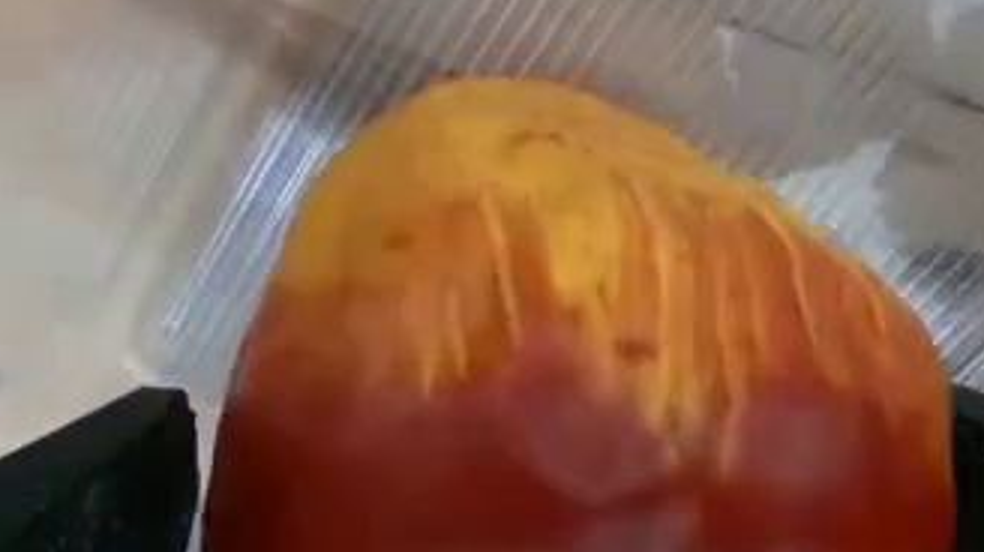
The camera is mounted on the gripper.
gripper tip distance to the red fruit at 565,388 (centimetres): 3.5
